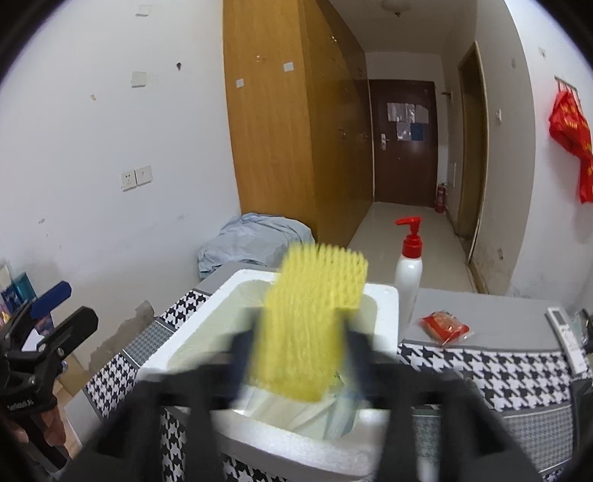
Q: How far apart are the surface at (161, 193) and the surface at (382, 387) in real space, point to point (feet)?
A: About 4.2ft.
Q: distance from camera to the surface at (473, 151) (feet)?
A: About 6.0ft.
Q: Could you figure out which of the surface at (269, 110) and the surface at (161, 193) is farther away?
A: The surface at (269, 110).
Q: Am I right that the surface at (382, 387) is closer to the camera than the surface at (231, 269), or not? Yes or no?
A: Yes.
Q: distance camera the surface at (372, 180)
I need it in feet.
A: About 11.4ft.
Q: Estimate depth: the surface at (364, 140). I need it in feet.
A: About 9.0ft.
